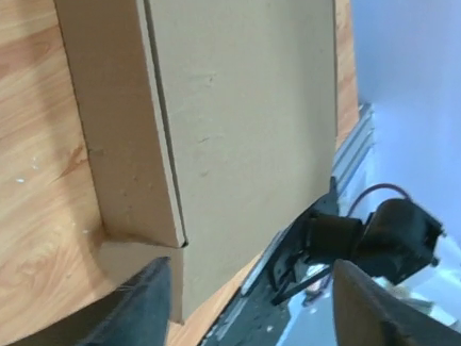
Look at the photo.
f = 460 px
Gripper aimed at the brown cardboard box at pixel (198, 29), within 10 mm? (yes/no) no
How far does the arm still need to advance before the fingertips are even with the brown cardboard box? 156 mm
